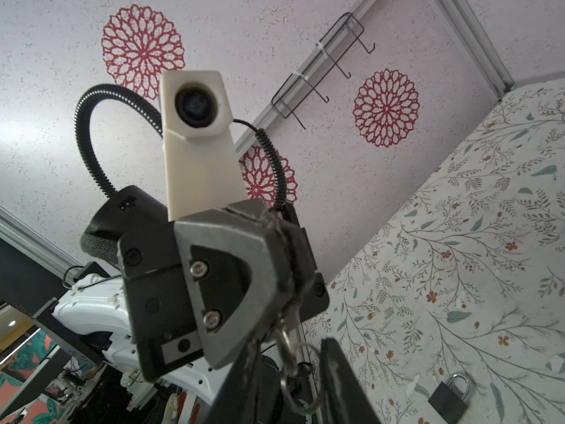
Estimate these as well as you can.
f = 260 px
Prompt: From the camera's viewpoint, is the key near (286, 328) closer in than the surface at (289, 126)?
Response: yes

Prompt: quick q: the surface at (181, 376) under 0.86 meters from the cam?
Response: yes

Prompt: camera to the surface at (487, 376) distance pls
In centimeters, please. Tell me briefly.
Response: The distance from the camera to the surface at (487, 376) is 28.6 centimeters.

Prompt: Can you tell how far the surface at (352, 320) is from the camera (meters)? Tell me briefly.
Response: In this image, the depth of the surface at (352, 320) is roughly 0.502 meters.

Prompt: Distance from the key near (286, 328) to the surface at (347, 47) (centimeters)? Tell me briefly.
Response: The surface at (347, 47) and the key near (286, 328) sit about 63.4 centimeters from each other.

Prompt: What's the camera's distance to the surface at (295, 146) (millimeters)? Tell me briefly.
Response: Seen from the camera, the surface at (295, 146) lies at a depth of 633 millimeters.

